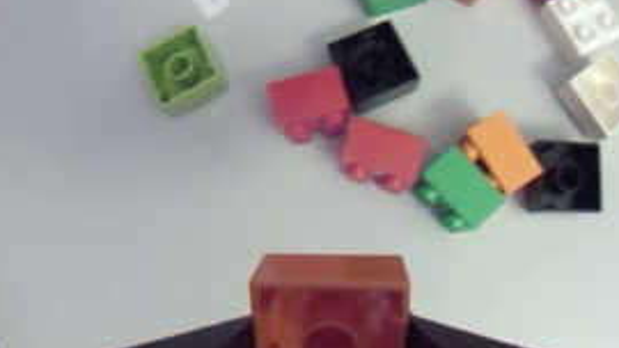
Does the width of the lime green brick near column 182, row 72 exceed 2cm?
yes
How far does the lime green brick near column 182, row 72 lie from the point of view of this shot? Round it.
24cm
